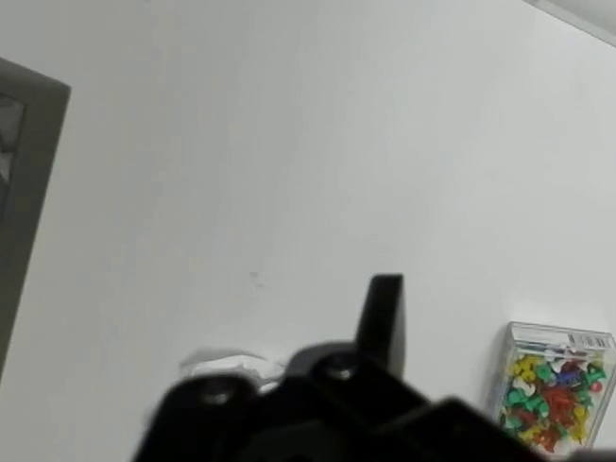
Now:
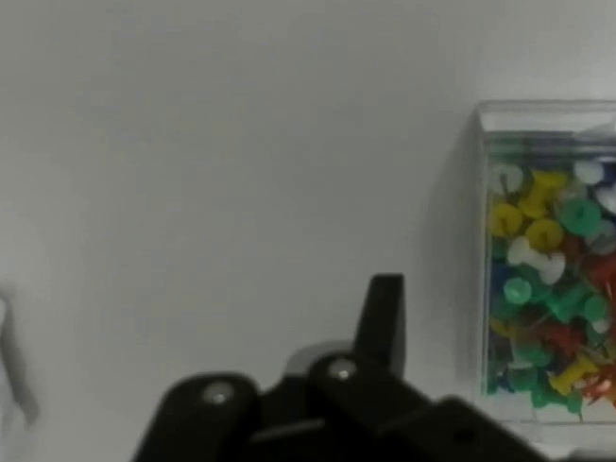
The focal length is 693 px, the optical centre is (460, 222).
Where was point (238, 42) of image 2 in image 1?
[425, 292]
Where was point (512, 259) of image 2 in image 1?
[514, 385]
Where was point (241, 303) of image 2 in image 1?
hidden
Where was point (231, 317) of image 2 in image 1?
hidden
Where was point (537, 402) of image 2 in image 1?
hidden
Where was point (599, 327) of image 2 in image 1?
[543, 415]
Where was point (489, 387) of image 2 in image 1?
hidden
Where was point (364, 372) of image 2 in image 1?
on the gripper
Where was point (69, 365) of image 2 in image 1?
hidden
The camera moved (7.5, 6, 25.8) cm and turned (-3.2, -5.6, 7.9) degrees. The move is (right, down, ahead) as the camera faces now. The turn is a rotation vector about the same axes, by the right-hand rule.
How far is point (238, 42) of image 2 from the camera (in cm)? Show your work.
Match in image 1: (425, 292)
Lens distortion: small
With the camera's turn undone = (425, 292) rotated by (3.2, 5.6, -7.9) degrees = (500, 253)
Disparity in x = 500 − 238 = 262 px
Pixels from centre = 500 − 460 = 40 px
Depth = (focal length × move right − pixels from centre × move ahead) ÷ disparity = (693 × 7.5 − 40 × 25.8) ÷ 262 = (5197.5 − 1032) ÷ 262 = 4165.5 ÷ 262 = 15.9 cm
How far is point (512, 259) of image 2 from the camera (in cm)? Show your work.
Match in image 1: (514, 385)
Lens distortion: small
With the camera's turn undone = (514, 385) rotated by (3.2, 5.6, -7.9) degrees = (601, 333)
Disparity in x = 601 − 512 = 89 px
Pixels from centre = 601 − 460 = 141 px
Depth = (focal length × move right − pixels from centre × move ahead) ÷ disparity = (693 × 7.5 − 141 × 25.8) ÷ 89 = (5197.5 − 3637.8) ÷ 89 = 1559.7 ÷ 89 = 17.5 cm
